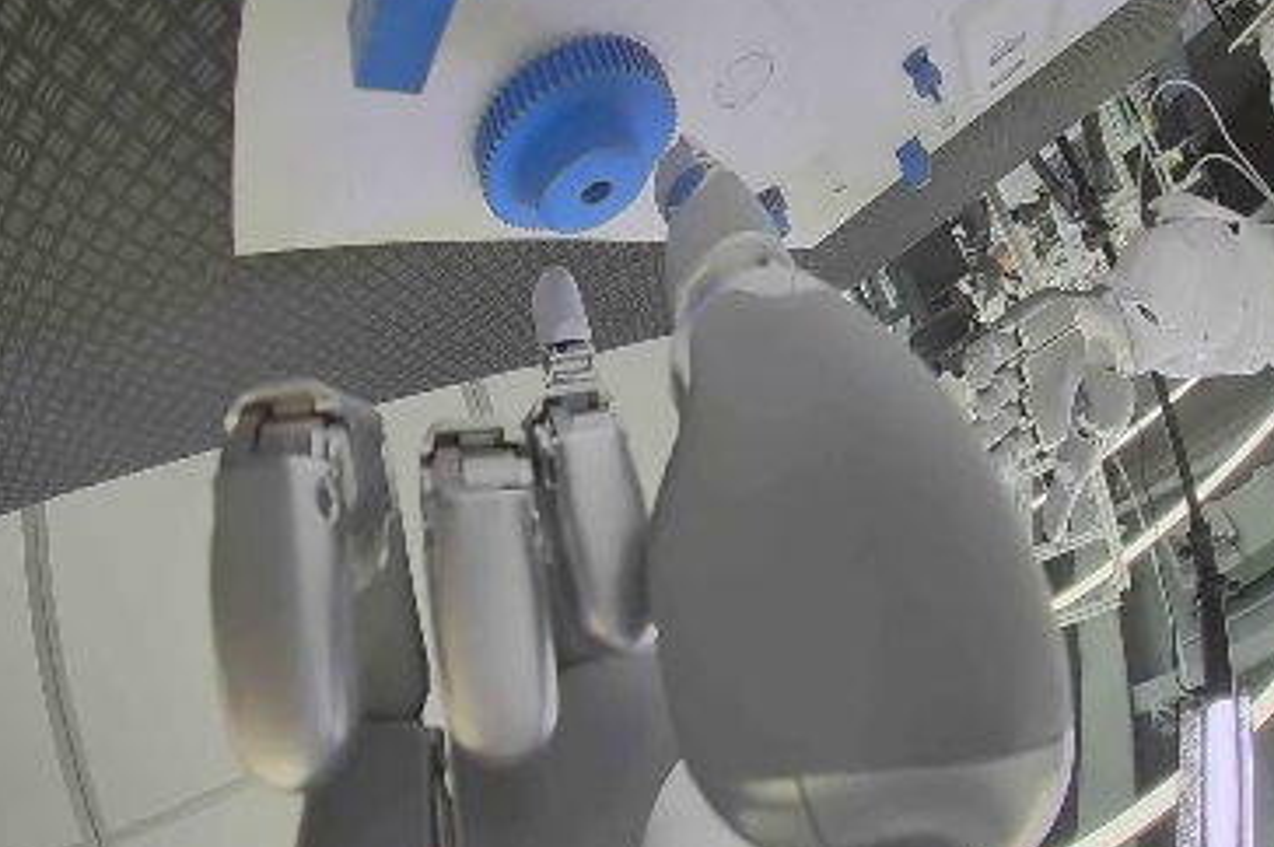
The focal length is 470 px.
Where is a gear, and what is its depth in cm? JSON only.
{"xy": [579, 127], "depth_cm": 11.5}
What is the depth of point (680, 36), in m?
0.12
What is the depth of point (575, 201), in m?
0.13
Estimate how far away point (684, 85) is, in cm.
14.6
